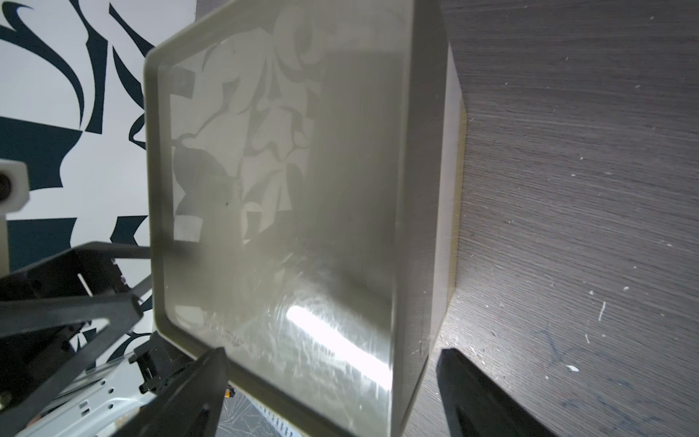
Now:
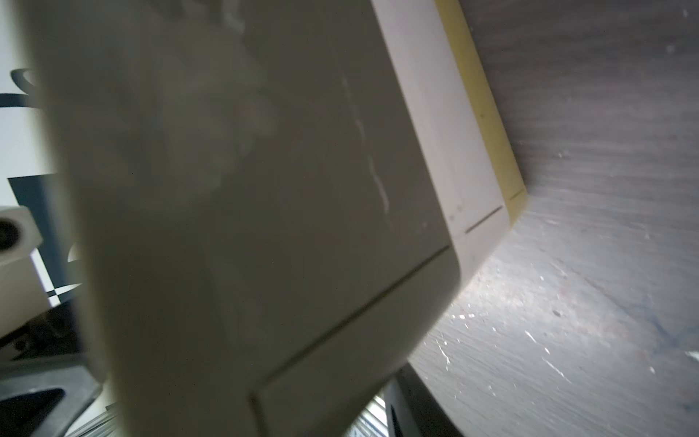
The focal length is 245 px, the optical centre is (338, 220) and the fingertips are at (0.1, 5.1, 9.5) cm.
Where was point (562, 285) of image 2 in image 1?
[499, 313]
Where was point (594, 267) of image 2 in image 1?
[520, 302]
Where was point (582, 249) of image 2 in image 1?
[514, 288]
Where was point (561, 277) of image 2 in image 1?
[499, 306]
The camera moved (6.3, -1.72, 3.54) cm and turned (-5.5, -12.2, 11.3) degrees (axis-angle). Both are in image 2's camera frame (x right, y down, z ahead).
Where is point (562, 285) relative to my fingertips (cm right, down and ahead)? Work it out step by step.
Match in image 1: (499, 313)
Lens distortion: small
Without the rotation = (499, 313) rotated by (5.5, 12.2, -11.3) degrees = (597, 258)
Parallax in x = 597 - 562 = 35 px
Pixels from centre = 597 - 338 = 259 px
Depth = (focal length * move right - pixels from centre * move ahead) / parallax = (245 * 6.3 - 259 * 3.54) / 35 = (1543.5 - 916.86) / 35 = 626.64 / 35 = 17.9 cm
Right of the camera: about 16.5 cm
Down from the camera: about 4.4 cm
From the fingertips = (right, down, depth) - fingertips = (16.5, 4.4, 17.9) - (0.1, 5.1, 9.5) = (16.4, -0.7, 8.4) cm
Would the fingertips close on that exact spot? no
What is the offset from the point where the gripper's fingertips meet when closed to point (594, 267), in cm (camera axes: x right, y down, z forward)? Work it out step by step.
Match in image 1: (520, 302)
Lens distortion: small
Without the rotation = (520, 302) rotated by (5.5, 12.2, -11.3) degrees = (626, 242)
Parallax in x = 626 - 594 = 32 px
Pixels from centre = 626 - 338 = 288 px
Depth = (focal length * move right - pixels from centre * move ahead) / parallax = (245 * 6.3 - 288 * 3.54) / 32 = (1543.5 - 1019.52) / 32 = 523.98 / 32 = 16.4 cm
Right of the camera: about 17.2 cm
Down from the camera: about 2.9 cm
From the fingertips = (right, down, depth) - fingertips = (17.2, 2.9, 16.4) - (0.1, 5.1, 9.5) = (17.1, -2.2, 6.9) cm
Would the fingertips close on that exact spot? no
